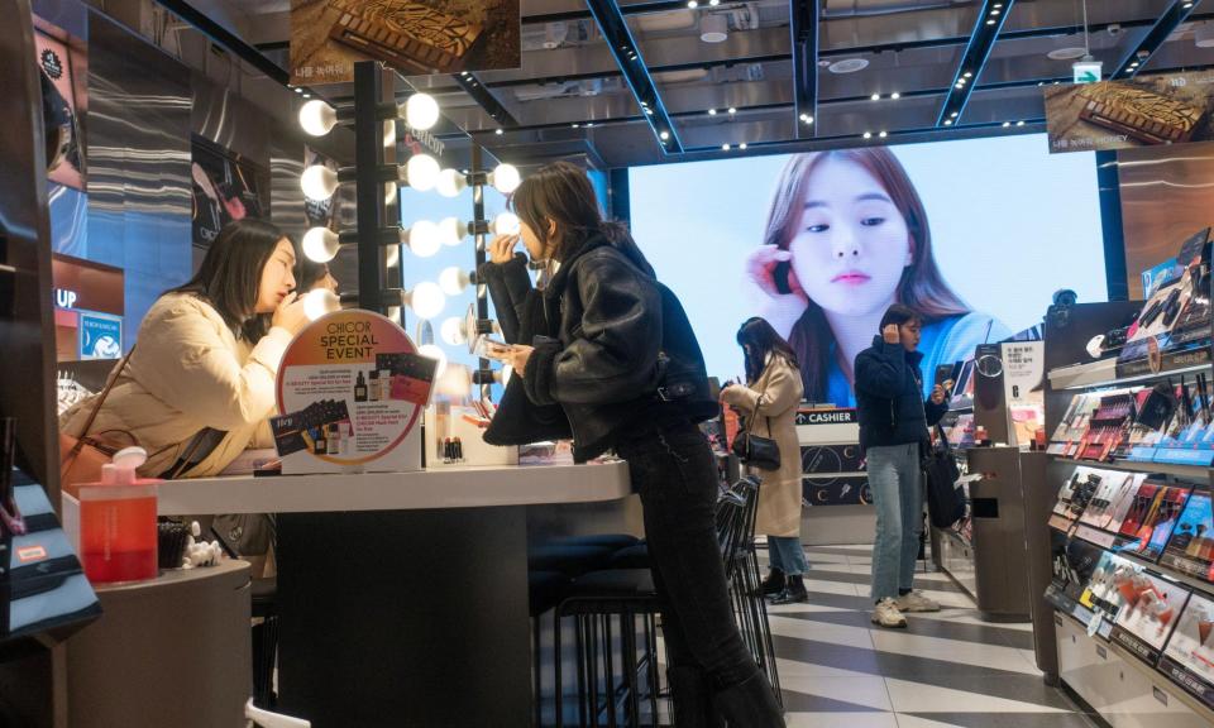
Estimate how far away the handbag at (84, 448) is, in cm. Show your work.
Edge pixels: (135, 347), (60, 474)
Real span ≈ 32.6 cm
Span in the image = √((135 − 60)² + (474 − 347)²) = 147 px
Focal length ≈ 1010 px
Depth = focal length × real span / span in the image = 1010 × 32.6 / 147 = 224.0 cm
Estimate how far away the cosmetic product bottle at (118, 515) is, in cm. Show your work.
Edge pixels: (121, 450), (120, 583)
Real span ≈ 16.6 cm
Span in the image = √((121 − 120)² + (583 − 450)²) = 133 px
Depth = focal length × real span / span in the image = 1010 × 16.6 / 133 = 126.1 cm
